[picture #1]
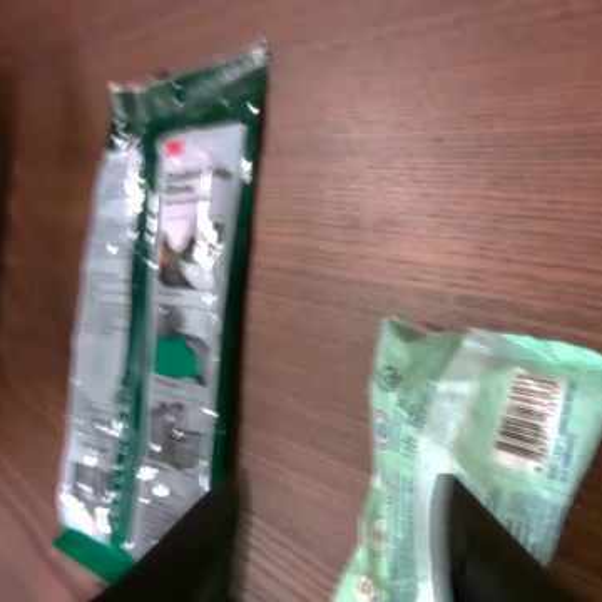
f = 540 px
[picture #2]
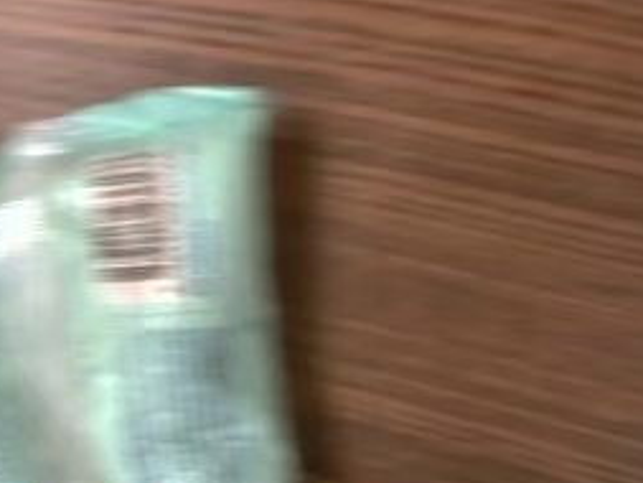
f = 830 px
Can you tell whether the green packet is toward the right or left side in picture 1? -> right
